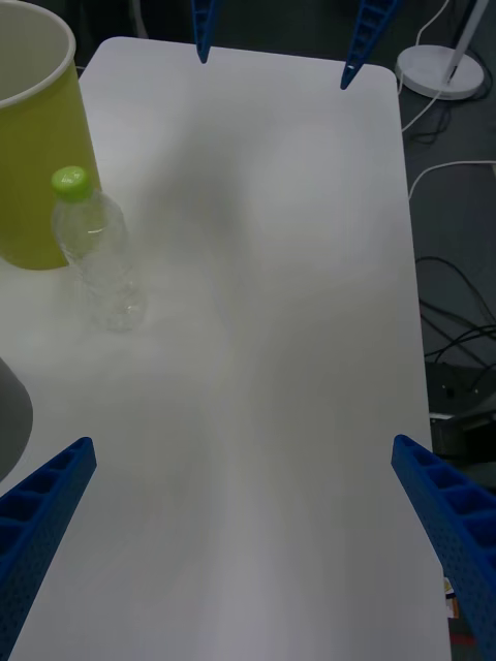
- In the sentence 'the bottle located at 92,232 is ___ than the yellow-green cap located at 72,182', which word makes the sentence false, bigger or smaller?
- smaller
- If the robot must push one through a tight opening, which is the riskier choice, the bottle located at 92,232 or the yellow-green cap located at 72,182?
- the bottle
